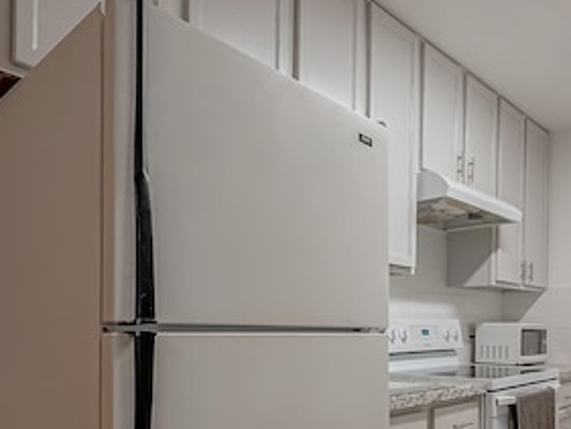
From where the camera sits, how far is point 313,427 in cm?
115

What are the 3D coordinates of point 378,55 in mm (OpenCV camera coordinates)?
(407, -653, 2366)

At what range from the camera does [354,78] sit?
2.22 m

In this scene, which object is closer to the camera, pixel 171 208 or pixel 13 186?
pixel 171 208

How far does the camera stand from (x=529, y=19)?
2.45 metres

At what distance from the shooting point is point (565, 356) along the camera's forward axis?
3.35m

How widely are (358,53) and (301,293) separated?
1.39 m

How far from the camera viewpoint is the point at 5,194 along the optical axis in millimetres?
1347

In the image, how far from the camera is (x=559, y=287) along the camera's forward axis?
3477 millimetres

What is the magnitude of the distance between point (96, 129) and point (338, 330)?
0.68 m

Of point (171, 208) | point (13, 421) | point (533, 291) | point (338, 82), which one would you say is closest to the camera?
point (171, 208)

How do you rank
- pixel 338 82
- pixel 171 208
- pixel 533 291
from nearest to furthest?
1. pixel 171 208
2. pixel 338 82
3. pixel 533 291

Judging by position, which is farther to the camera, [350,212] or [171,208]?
[350,212]

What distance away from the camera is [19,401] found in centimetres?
118

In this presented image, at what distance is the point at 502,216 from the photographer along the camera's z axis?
276 cm

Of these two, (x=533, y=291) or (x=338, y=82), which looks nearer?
(x=338, y=82)

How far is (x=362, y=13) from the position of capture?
232 centimetres

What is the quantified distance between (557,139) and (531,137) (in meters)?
0.37

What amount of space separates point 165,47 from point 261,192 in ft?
1.02

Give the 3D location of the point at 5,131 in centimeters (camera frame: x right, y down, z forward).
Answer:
(-65, -18, 138)

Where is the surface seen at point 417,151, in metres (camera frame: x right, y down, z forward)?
(0.62, -0.28, 2.51)

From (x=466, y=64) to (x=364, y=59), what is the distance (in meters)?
0.87

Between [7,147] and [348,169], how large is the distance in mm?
802
